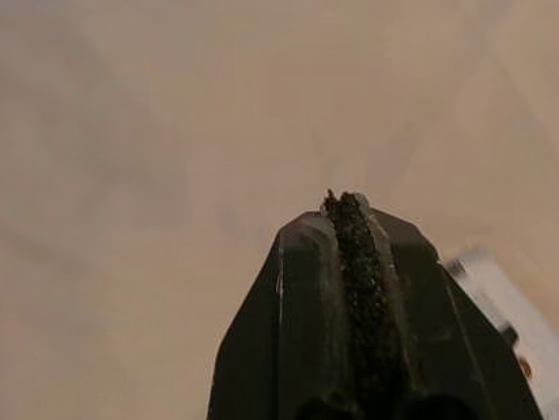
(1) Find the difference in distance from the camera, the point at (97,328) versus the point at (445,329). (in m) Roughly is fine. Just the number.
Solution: 0.35
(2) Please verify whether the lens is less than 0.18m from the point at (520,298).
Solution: nope
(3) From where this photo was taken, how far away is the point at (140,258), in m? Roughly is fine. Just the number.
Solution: 0.44
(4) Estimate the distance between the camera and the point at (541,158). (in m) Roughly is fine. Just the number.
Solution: 0.41
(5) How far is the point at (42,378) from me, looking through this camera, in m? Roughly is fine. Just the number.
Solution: 0.40
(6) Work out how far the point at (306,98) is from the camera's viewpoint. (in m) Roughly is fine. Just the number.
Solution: 0.50
